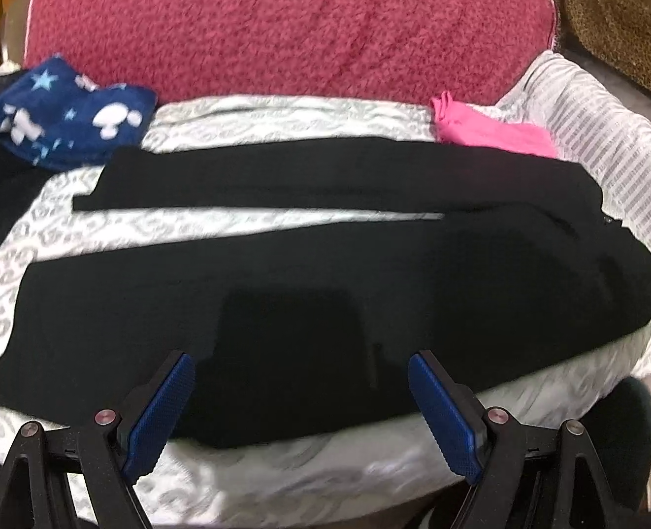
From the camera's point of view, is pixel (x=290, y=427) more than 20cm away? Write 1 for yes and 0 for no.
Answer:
0
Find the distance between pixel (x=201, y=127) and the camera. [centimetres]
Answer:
41.8cm.
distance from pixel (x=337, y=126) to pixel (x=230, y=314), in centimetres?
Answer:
36.3cm.
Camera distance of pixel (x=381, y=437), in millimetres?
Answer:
149mm.
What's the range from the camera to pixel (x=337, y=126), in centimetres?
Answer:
44.0cm.
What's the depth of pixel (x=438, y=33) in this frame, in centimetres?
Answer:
43.9cm.
